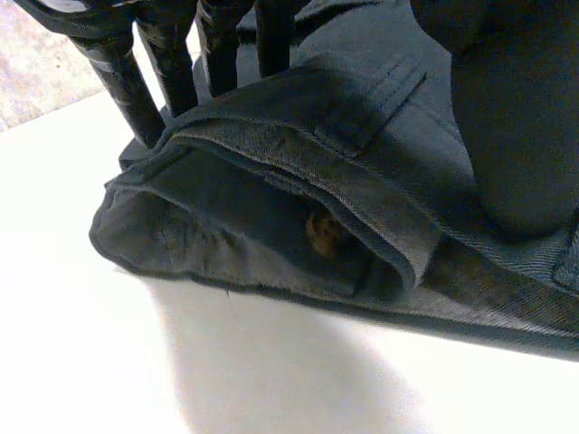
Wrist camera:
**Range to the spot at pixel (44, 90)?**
About 21 in

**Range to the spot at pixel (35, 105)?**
About 21 in

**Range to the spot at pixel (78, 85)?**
About 22 in

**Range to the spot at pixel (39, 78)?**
About 21 in

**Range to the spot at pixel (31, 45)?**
About 20 in

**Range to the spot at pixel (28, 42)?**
About 20 in

